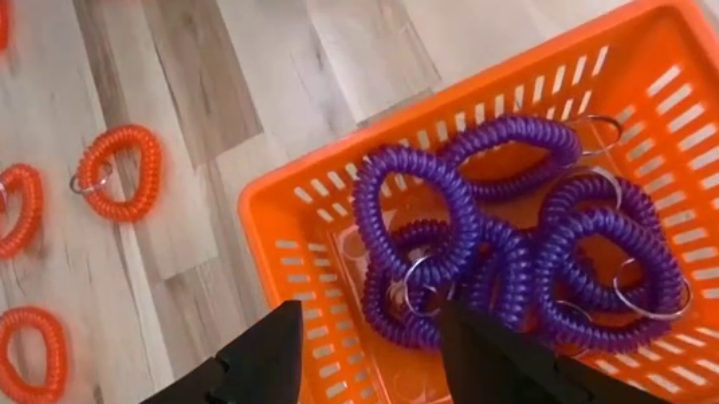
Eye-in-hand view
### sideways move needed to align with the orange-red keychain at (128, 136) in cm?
left 12.5 cm

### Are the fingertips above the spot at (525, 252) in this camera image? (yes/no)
no

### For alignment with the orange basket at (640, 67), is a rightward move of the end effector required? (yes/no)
yes

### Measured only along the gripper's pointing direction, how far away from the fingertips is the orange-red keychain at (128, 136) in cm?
14.6 cm

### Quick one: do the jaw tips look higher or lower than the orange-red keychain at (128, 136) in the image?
lower

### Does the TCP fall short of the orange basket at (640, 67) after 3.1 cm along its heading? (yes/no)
yes

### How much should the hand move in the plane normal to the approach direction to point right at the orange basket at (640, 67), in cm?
right 9.2 cm / up 6.0 cm

